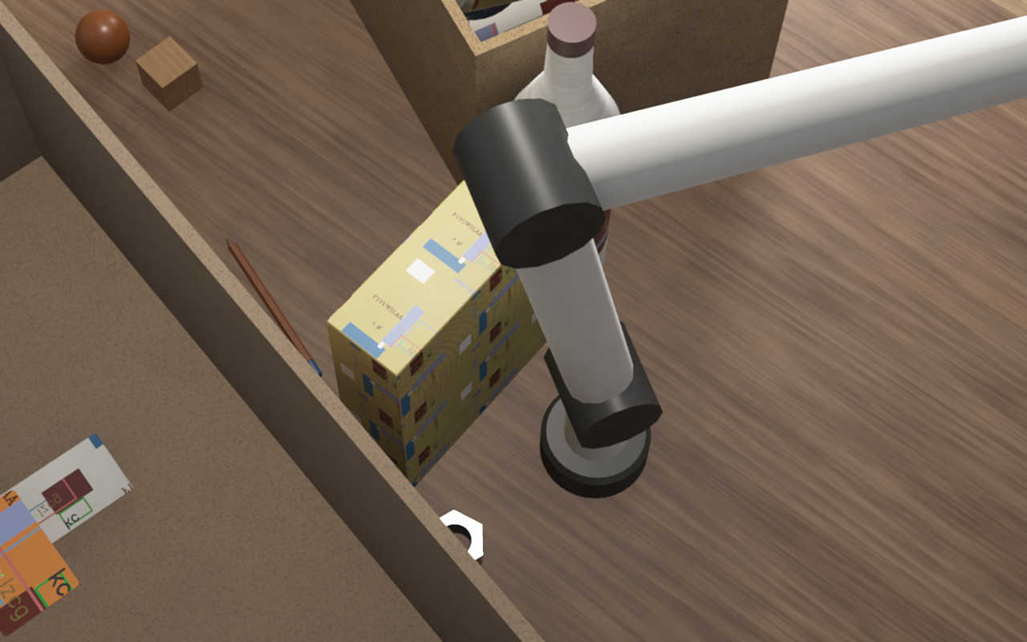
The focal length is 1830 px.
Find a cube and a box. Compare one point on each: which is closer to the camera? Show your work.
Cube: at (169, 74), depth ≈ 141.7 cm
Box: at (432, 338), depth ≈ 113.3 cm
Compare the depths: 113.3 < 141.7
Answer: box
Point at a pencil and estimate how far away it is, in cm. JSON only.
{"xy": [270, 303], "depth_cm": 136.2}
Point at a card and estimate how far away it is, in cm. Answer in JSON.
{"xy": [27, 566], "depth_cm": 112.3}
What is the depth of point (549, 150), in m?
0.914
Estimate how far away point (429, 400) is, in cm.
120.7
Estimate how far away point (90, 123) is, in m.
1.179
